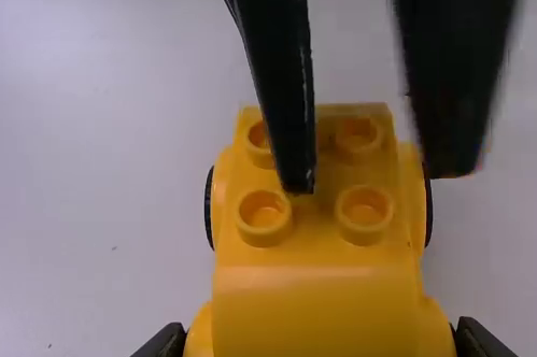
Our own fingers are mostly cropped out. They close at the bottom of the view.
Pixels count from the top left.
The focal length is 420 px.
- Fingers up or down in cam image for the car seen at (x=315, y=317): up
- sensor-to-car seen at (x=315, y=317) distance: 7.0 cm
